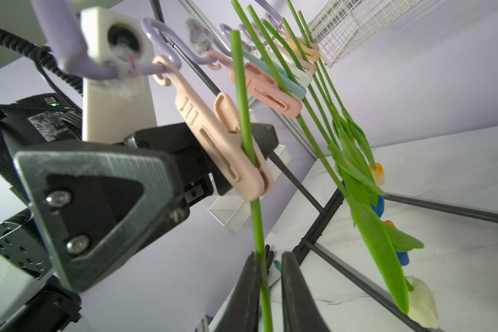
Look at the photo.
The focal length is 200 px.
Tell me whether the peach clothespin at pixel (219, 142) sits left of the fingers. Yes.
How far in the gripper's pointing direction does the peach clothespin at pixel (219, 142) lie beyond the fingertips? 0.8 inches.
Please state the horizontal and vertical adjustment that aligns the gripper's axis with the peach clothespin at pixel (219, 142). 0.9 inches left, 2.0 inches up.
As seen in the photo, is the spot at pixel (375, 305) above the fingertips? No.
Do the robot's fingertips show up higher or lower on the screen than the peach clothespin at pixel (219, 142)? Lower.
